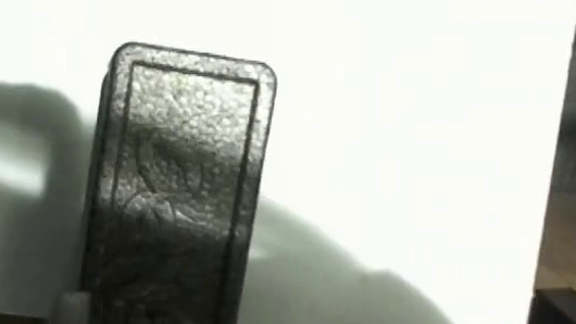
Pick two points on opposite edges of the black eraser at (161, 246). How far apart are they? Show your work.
Actual span: about 5.0 cm
Endpoints: (85, 234), (247, 261)
Span in the image = sqrt((247 - 85)^2 + (261 - 234)^2) = 164 px
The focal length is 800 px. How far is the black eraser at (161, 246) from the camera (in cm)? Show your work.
Depth = focal length * actual span / span in the image = 800 * 5.0 / 164 = 24.4 cm
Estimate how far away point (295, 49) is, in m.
0.26
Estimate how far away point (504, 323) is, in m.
0.26
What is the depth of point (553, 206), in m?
1.21
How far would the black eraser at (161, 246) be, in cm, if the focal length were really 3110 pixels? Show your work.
Depth = focal length * actual span / span in the image = 3110 * 5.0 / 164 = 94.8 cm
